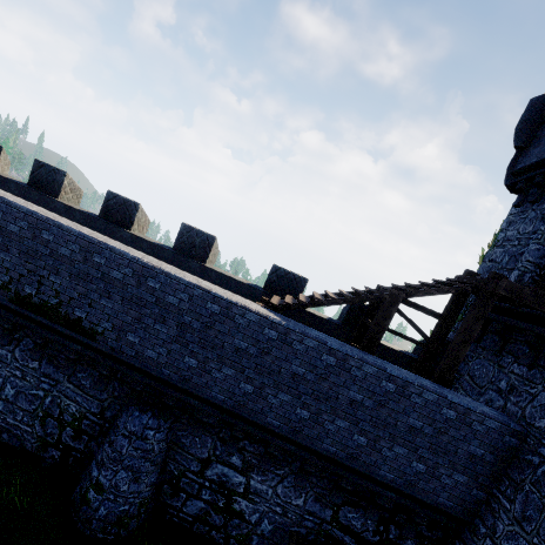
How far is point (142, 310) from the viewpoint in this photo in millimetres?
9139

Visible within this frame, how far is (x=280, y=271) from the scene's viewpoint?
1317cm

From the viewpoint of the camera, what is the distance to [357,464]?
8923mm

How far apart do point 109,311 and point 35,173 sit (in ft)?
25.9

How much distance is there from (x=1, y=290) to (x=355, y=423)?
963 centimetres

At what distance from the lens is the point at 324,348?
8.88 metres

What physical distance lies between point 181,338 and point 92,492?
176 inches

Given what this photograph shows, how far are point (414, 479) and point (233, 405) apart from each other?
4.70 meters

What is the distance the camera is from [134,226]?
1363 cm

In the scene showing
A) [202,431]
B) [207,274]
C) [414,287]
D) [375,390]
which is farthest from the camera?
[207,274]

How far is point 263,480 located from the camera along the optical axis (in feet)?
31.5

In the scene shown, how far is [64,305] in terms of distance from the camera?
30.4 feet

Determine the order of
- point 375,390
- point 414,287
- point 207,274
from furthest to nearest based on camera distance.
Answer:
point 207,274 > point 414,287 > point 375,390

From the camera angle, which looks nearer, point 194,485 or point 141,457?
point 141,457

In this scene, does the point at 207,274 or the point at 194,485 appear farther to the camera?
the point at 207,274

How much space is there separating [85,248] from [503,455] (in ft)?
36.5

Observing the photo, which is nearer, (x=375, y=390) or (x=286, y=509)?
(x=375, y=390)

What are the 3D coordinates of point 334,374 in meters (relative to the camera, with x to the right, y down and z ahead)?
(1.46, 2.46, 8.89)

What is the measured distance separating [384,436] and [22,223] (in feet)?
34.1

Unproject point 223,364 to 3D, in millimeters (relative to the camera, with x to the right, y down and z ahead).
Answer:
(-1220, 2316, 9063)

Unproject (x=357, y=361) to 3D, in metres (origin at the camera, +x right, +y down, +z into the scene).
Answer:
(1.99, 2.13, 8.84)

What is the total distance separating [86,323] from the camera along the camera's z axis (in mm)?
9258

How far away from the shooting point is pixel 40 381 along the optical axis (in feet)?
32.5
